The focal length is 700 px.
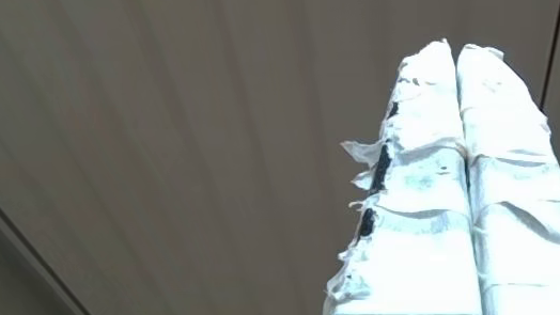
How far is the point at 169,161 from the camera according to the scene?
0.517 m

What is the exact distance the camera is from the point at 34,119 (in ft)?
1.642

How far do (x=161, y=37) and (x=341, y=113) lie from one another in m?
0.118

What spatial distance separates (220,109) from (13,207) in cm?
24.0

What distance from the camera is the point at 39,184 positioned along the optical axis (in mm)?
570

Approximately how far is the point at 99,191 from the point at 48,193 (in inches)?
1.73

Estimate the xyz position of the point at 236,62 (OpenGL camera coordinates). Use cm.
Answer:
(-2.4, 5.7, -42.1)

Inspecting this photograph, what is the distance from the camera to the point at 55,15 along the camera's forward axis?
1.357 feet

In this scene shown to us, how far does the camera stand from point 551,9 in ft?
1.151

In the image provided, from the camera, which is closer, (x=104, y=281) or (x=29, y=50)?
(x=29, y=50)

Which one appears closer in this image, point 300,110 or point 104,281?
point 300,110

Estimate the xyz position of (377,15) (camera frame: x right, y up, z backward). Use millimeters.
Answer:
(54, 77, -373)

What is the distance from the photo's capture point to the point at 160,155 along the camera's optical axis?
514 millimetres

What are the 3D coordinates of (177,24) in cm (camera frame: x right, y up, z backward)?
(-5.5, 7.6, -40.4)

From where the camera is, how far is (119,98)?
0.468 meters

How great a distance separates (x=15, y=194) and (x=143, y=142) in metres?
0.147

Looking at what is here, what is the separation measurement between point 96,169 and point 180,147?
75mm

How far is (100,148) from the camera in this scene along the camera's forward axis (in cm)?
51.7

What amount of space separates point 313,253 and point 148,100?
0.698 feet

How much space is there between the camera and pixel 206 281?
673 millimetres
